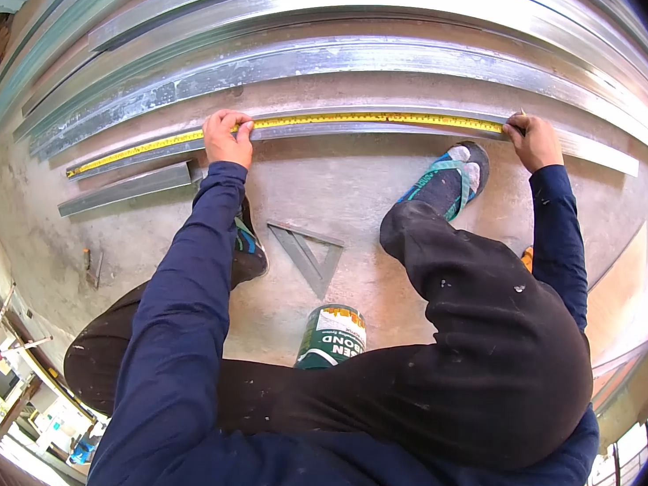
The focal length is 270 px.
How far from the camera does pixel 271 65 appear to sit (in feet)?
1.286

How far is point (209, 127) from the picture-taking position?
1.325ft

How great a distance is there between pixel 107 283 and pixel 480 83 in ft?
4.186

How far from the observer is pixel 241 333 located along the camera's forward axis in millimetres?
773

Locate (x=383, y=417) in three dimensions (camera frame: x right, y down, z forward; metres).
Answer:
(0.067, 0.178, 0.235)

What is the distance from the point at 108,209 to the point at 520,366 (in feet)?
3.036

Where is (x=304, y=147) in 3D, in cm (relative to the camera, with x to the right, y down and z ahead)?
(-3.5, -18.4, 50.2)

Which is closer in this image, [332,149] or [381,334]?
[332,149]

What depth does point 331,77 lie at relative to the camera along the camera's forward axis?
1.434 ft

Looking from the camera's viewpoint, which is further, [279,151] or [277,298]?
[277,298]

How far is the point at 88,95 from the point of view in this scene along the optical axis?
397 mm

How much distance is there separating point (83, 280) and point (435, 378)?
1249 mm

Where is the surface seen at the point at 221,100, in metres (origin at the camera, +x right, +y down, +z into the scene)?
(-0.199, -0.290, 0.468)

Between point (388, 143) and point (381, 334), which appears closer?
point (388, 143)

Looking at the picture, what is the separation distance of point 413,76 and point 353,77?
11.5 centimetres

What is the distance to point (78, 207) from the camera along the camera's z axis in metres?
0.566

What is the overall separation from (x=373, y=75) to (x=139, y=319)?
1.745 feet

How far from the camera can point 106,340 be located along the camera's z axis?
310 millimetres

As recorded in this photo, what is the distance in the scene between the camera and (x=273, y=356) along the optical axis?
0.821 meters

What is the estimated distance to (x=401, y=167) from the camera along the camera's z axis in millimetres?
508

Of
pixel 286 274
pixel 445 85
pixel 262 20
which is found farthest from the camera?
pixel 286 274

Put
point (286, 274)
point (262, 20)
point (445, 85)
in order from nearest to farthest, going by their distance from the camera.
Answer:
point (262, 20), point (445, 85), point (286, 274)

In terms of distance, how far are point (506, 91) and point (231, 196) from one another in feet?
1.866
